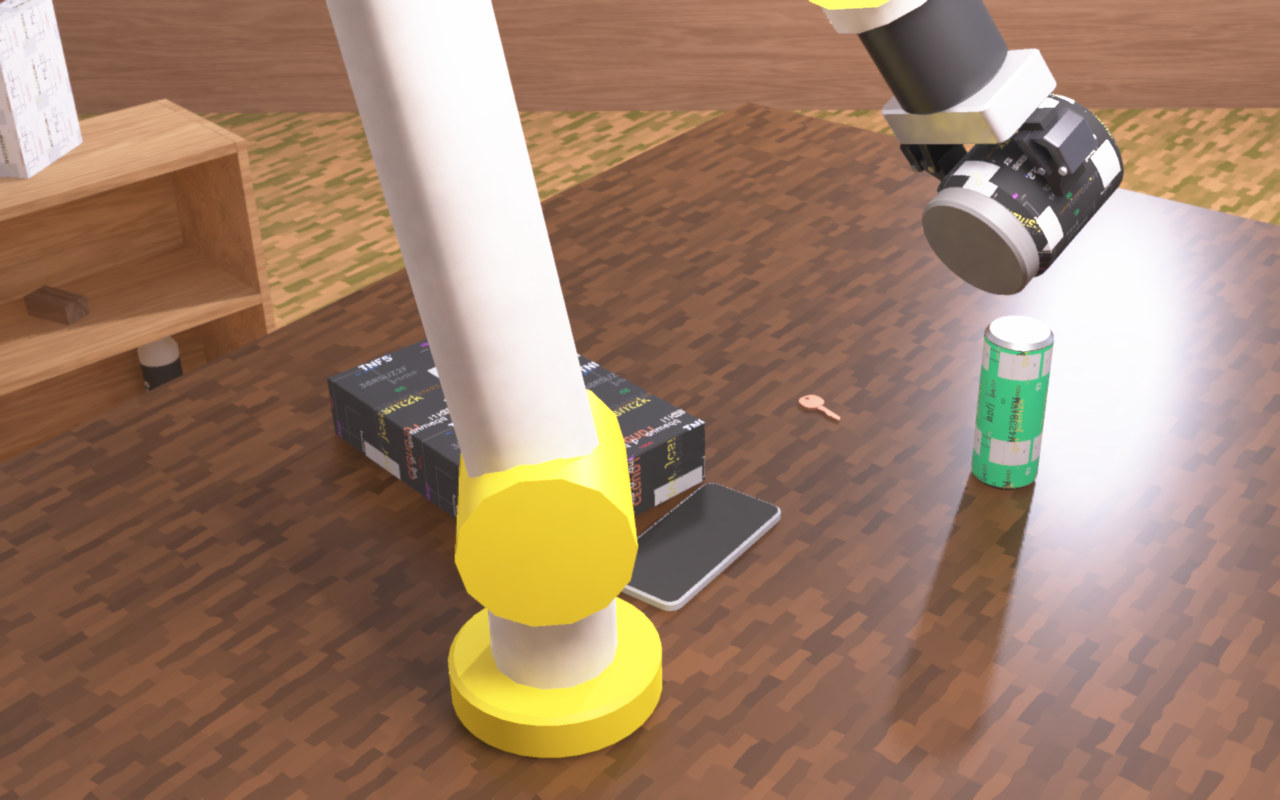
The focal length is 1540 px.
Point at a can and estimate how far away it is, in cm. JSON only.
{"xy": [1012, 402], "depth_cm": 119.4}
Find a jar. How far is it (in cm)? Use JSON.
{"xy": [1015, 209], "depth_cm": 84.3}
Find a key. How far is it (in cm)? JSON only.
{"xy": [816, 405], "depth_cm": 135.7}
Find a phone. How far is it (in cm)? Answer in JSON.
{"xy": [696, 544], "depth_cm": 117.2}
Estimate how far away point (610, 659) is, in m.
1.01
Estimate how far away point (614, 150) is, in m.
4.48
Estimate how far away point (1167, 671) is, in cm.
104.5
